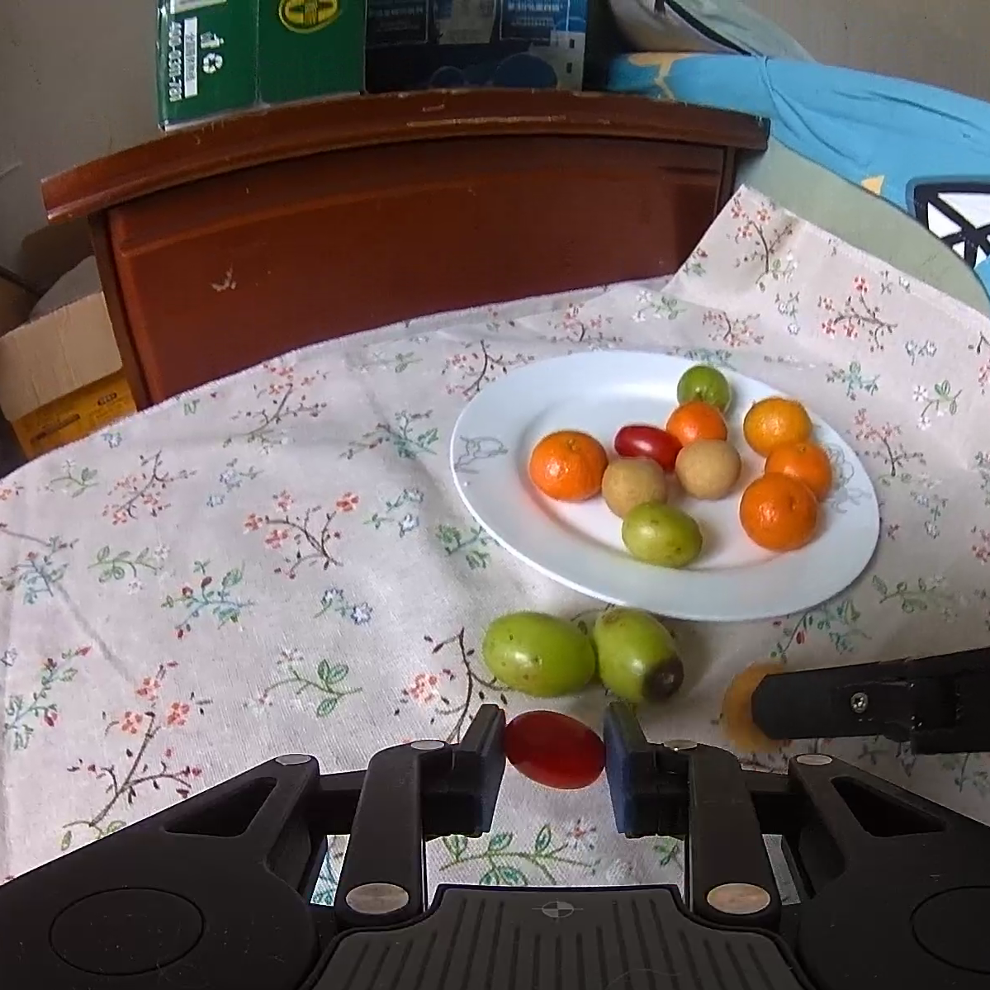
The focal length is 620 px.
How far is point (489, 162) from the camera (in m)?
0.318
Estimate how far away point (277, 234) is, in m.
0.288
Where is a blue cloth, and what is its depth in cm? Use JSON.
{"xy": [959, 162], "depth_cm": 25.8}
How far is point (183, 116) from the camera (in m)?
0.208
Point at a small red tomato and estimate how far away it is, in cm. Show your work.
Location: (638, 441)
Opposite edges: (616, 434), (677, 455)
Span in pixels = sqrt((677 - 616)^2 + (455 - 434)^2) = 65 px
True span: about 3.0 cm
Distance = focal length * true span / span in pixels = 620 * 3.0 / 65 = 28.6 cm
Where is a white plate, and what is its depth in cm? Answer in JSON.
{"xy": [597, 393], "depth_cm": 33.0}
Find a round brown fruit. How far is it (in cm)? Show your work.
Location: (707, 463)
Opposite edges: (676, 469), (740, 469)
Span in pixels = 740 - 676 = 64 px
True span: about 2.8 cm
Distance = focal length * true span / span in pixels = 620 * 2.8 / 64 = 27.1 cm
